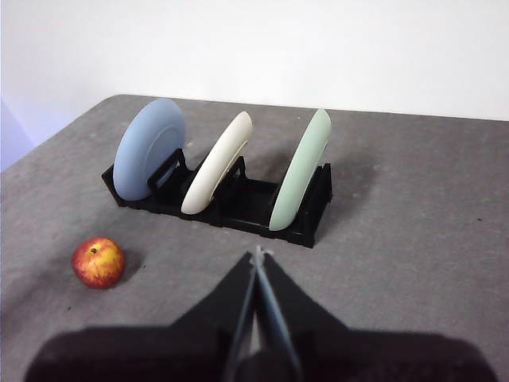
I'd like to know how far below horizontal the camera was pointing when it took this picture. 41°
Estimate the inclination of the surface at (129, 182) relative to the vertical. 19°
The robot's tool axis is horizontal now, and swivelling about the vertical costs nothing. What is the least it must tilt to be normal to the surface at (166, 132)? 18°
